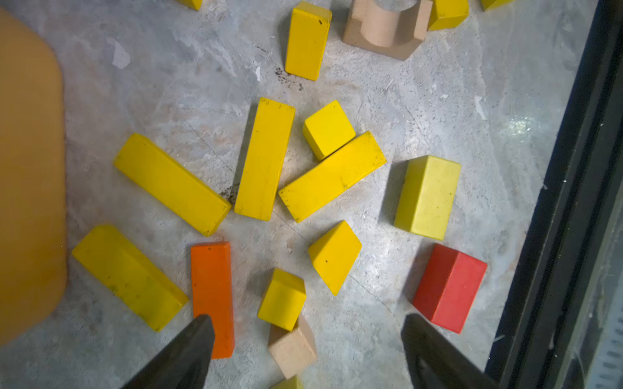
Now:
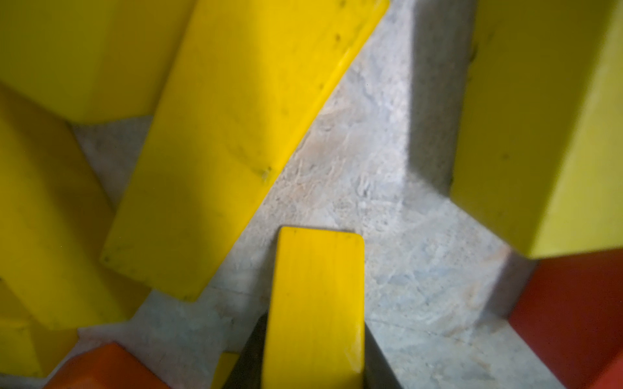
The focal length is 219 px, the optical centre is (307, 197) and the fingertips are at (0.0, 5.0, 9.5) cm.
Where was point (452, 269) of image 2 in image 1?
[390, 261]
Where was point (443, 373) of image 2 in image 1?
[378, 335]
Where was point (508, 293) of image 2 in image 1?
[412, 285]
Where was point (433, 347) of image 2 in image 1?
[376, 311]
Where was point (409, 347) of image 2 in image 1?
[365, 305]
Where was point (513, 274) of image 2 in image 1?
[415, 274]
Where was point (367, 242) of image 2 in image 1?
[361, 233]
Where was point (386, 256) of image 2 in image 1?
[366, 243]
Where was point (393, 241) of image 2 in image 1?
[370, 237]
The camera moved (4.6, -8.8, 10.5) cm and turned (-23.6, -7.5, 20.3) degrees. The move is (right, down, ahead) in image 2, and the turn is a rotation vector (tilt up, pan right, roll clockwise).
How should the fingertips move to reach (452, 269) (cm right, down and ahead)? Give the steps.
In image 1: (390, 261)
Lens distortion: small
Corrected for the turn = (390, 261) rotated by (23.6, 7.5, -20.3) degrees = (426, 132)
Disparity in y = 132 - 269 = -137 px
Pixels from centre = 132 - 197 = -65 px
Depth = (focal length * move down - pixels from centre * move ahead) / disparity = (219 * (-8.8) - (-65) * 10.5) / (-137) = (-1927.2 - (-682.5)) / (-137) = -1244.7 / (-137) = 9.1 cm
Right of the camera ≈ 6.1 cm
Down from the camera ≈ 2.8 cm
Offset = (right, down, depth) - fingertips = (6.1, 2.8, 9.1) - (0.0, 5.0, 9.5) = (6.1, -2.2, -0.4) cm
If I closed now, would that point be between the fingertips? no
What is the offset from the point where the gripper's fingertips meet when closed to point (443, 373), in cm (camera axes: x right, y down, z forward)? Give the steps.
In image 1: (378, 335)
Lens distortion: small
Corrected for the turn = (378, 335) rotated by (23.6, 7.5, -20.3) degrees = (425, 202)
Disparity in y = 202 - 373 = -171 px
Pixels from centre = 202 - 197 = 5 px
Depth = (focal length * move down - pixels from centre * move ahead) / disparity = (219 * (-8.8) - 5 * 10.5) / (-171) = (-1927.2 - 52.5) / (-171) = -1979.7 / (-171) = 11.6 cm
Right of the camera ≈ 7.2 cm
Down from the camera ≈ 8.8 cm
Offset = (right, down, depth) - fingertips = (7.2, 8.8, 11.6) - (0.0, 5.0, 9.5) = (7.2, 3.8, 2.1) cm
If I closed now, would that point be between the fingertips? no
